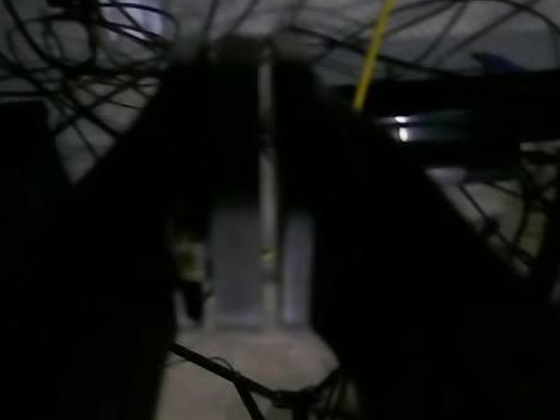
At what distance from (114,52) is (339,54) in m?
0.225

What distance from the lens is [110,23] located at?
0.606 meters

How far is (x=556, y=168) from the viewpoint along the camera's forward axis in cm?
70.0

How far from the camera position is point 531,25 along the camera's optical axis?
66.6cm

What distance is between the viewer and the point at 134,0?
0.592 metres

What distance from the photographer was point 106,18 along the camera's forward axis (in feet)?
1.981

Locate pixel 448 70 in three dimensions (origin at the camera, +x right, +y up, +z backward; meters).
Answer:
(0.174, 0.146, -0.708)

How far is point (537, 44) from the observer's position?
0.685m

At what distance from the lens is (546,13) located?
25.90 inches

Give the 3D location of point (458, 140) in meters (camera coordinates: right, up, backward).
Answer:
(0.174, 0.069, -0.679)

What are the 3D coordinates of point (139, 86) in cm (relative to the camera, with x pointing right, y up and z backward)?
(-13.8, 12.2, -66.5)

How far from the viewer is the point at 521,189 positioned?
70.8cm

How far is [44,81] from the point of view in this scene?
0.662 metres
